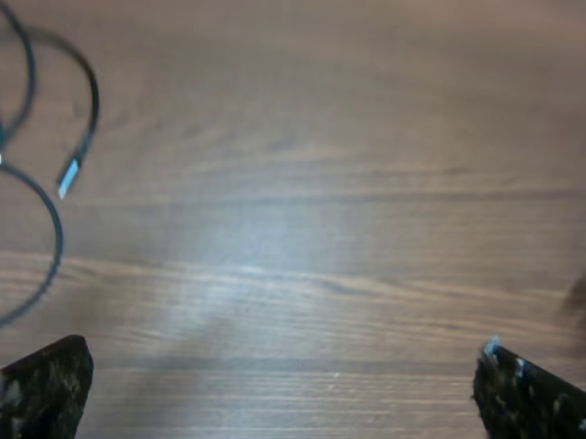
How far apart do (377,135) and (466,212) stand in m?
0.122

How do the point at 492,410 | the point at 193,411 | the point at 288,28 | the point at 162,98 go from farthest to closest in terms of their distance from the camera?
the point at 288,28, the point at 162,98, the point at 193,411, the point at 492,410

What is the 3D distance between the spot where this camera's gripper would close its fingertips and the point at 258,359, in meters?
0.240

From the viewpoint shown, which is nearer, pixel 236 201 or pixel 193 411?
pixel 193 411

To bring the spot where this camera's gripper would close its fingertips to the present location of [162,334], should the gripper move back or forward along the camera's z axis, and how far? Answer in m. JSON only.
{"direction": "forward", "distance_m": 0.208}

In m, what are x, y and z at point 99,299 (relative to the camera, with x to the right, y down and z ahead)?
(-0.146, 0.060, 0.295)

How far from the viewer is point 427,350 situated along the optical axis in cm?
36.5

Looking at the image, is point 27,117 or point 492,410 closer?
point 492,410

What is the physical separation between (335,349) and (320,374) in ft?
0.080

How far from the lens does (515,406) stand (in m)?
0.080

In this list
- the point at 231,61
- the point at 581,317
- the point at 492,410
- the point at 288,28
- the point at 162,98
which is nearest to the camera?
the point at 492,410

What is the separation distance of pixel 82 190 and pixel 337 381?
0.259m

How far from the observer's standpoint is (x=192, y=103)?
346 mm

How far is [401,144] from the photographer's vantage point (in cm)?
40.1

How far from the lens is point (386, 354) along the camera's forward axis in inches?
13.87

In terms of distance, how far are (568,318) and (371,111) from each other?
0.301 m

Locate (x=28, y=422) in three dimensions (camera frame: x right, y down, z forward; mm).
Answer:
(-51, 39, 74)

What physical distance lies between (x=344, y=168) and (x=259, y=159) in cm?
8.2

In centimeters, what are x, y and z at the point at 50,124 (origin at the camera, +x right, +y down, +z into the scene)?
(-19.2, -7.5, 30.9)

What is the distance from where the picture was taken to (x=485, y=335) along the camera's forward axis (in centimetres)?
38.5

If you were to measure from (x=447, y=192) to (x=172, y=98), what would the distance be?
0.280 metres

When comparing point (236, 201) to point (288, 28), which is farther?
point (288, 28)

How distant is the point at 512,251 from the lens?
1.358 ft

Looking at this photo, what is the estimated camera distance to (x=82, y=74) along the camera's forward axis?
32.3 centimetres

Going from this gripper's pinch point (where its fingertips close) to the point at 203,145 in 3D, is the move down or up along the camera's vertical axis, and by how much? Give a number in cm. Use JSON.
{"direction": "up", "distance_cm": 9.8}

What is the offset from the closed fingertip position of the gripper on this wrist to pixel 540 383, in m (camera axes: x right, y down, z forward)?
(0.048, -0.004, -0.022)

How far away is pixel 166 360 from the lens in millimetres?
300
